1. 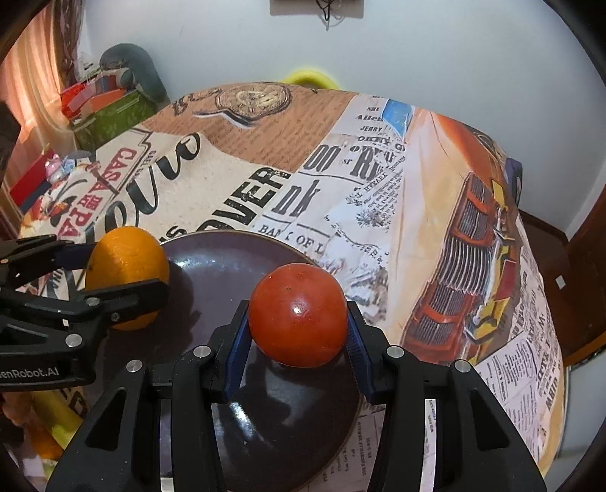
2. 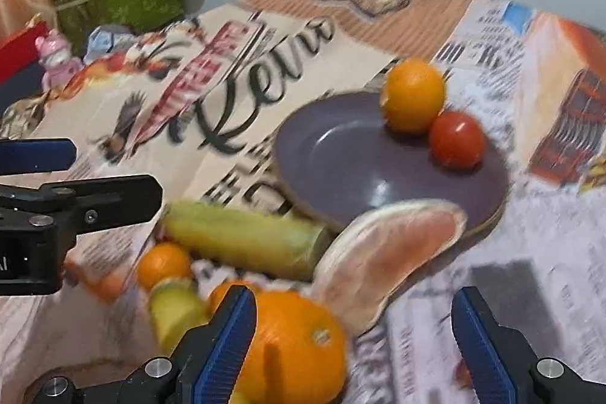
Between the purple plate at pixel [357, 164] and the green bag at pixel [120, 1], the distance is 140.6 centimetres.
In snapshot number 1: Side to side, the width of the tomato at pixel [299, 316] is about 4.4 centimetres.
